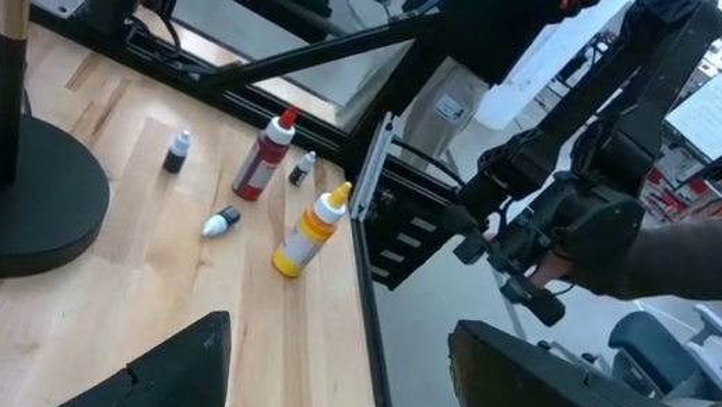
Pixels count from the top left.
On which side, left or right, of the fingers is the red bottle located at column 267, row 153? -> left
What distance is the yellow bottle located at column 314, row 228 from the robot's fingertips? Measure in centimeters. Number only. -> 31.8
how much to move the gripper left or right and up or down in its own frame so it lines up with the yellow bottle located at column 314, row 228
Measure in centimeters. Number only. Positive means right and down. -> [-0.1, 6.7]
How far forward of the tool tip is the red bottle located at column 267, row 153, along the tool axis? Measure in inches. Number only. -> 15.0
